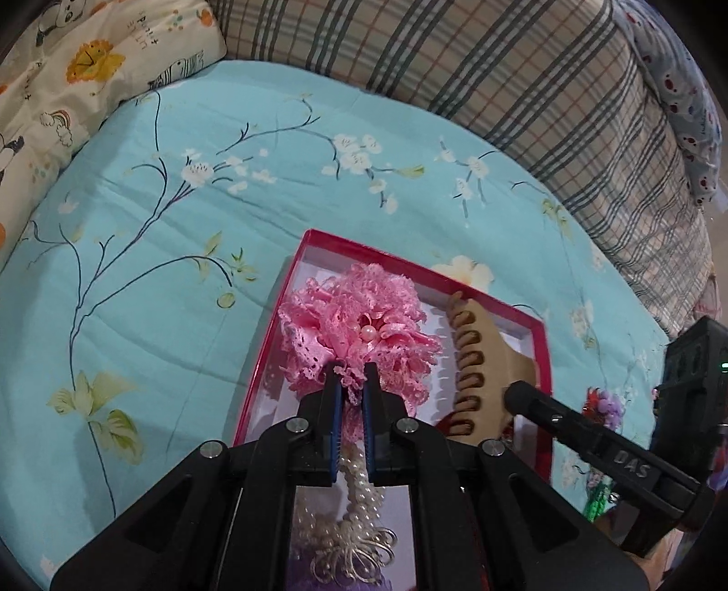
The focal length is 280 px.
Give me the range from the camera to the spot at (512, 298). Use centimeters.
22.7

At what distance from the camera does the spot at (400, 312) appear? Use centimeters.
13.7

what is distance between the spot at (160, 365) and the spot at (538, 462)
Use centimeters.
26.2

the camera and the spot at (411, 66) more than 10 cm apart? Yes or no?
yes

